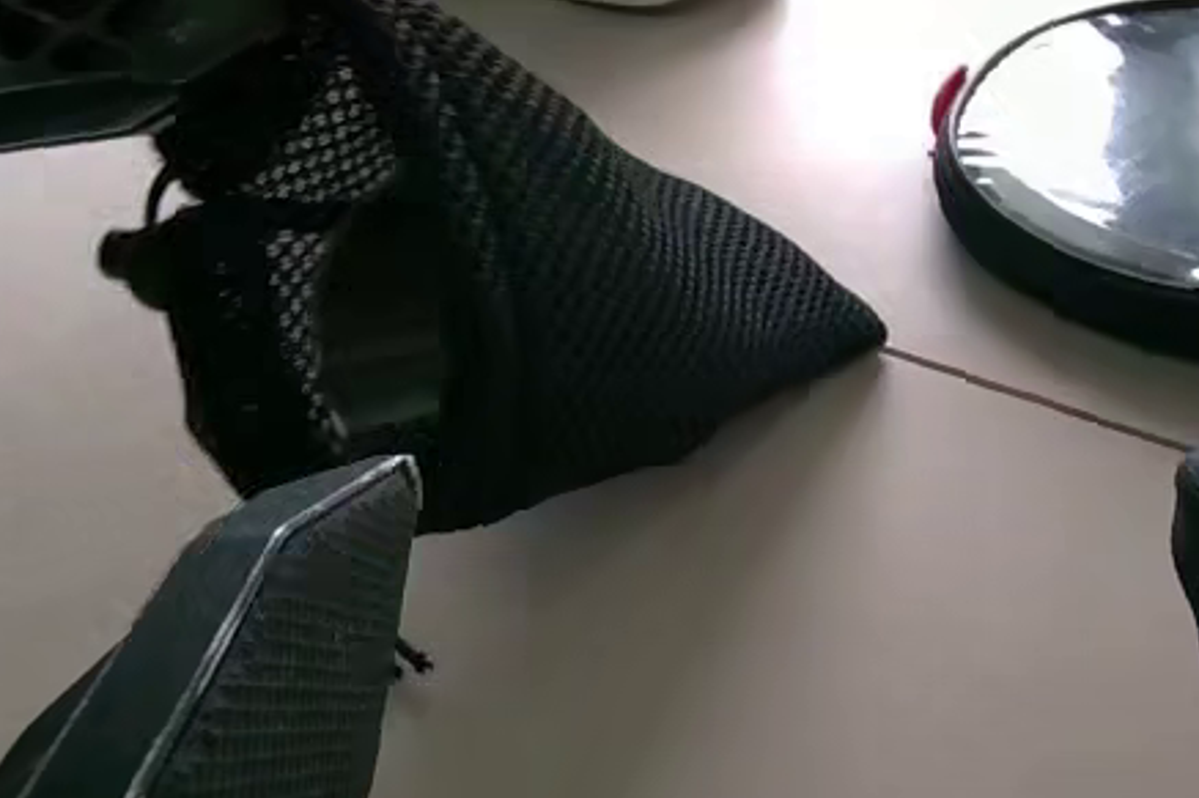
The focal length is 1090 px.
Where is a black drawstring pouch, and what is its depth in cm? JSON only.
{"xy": [418, 201], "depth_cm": 17.1}
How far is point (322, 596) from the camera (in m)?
0.077
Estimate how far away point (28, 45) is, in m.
0.159
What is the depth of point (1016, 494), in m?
0.215
